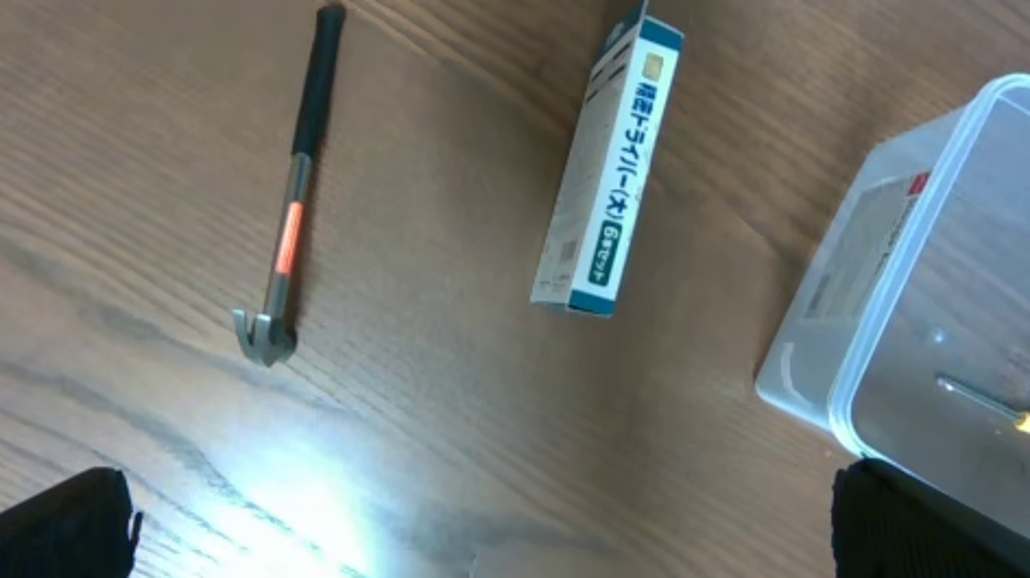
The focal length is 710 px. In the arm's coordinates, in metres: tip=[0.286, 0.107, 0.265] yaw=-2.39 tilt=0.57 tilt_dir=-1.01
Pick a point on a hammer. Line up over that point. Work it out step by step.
Hammer: at (265, 332)
Spot straight below the gripper: (419, 364)
Gap right in the picture: about -0.069 m
Gap up in the picture: about 0.017 m
Picture right, in the arm's axes = (cos(yaw), sin(yaw)) = (cos(-2.39), sin(-2.39)) = (-0.731, -0.683)
Picture up, in the arm's axes = (-sin(yaw), cos(yaw)) = (0.683, -0.731)
Move = gap right * picture right + gap up * picture up = -0.069 * (-0.731, -0.683) + 0.017 * (0.683, -0.731) = (0.062, 0.035) m
New position = tip + move = (0.286, 0.107) + (0.062, 0.035) = (0.348, 0.142) m
Length of the move = sqrt(0.062^2 + 0.035^2) = 0.071 m
Lined up before moving (within 0.02 m)? 0.071 >= 0.02, so no
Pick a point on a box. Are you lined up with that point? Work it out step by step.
Box: at (633, 73)
Spot straight below the gripper: (419, 364)
Gap right in the picture: about 0.090 m
Gap up in the picture: about 0.133 m
Picture right, in the arm's axes = (cos(yaw), sin(yaw)) = (cos(-2.39), sin(-2.39)) = (-0.731, -0.683)
Picture up, in the arm's axes = (-sin(yaw), cos(yaw)) = (0.683, -0.731)
Move = gap right * picture right + gap up * picture up = 0.090 * (-0.731, -0.683) + 0.133 * (0.683, -0.731) = (0.025, -0.159) m
New position = tip + move = (0.286, 0.107) + (0.025, -0.159) = (0.311, -0.052) m
Length of the move = sqrt(0.025^2 + (-0.159)^2) = 0.161 m
Lined up (within 0.02 m)? 0.161 >= 0.02, so no
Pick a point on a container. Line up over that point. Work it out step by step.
Container: at (991, 278)
Spot straight below the gripper: (419, 364)
Gap right in the picture: about 0.328 m
Gap up in the picture: about 0.049 m
Picture right, in the arm's axes = (cos(yaw), sin(yaw)) = (cos(-2.39), sin(-2.39)) = (-0.731, -0.683)
Picture up, in the arm's axes = (-sin(yaw), cos(yaw)) = (0.683, -0.731)
Move = gap right * picture right + gap up * picture up = 0.328 * (-0.731, -0.683) + 0.049 * (0.683, -0.731) = (-0.206, -0.260) m
New position = tip + move = (0.286, 0.107) + (-0.206, -0.260) = (0.080, -0.153) m
Length of the move = sqrt((-0.206)^2 + (-0.260)^2) = 0.332 m
Lined up before moving (within 0.02 m)? 0.332 >= 0.02, so no
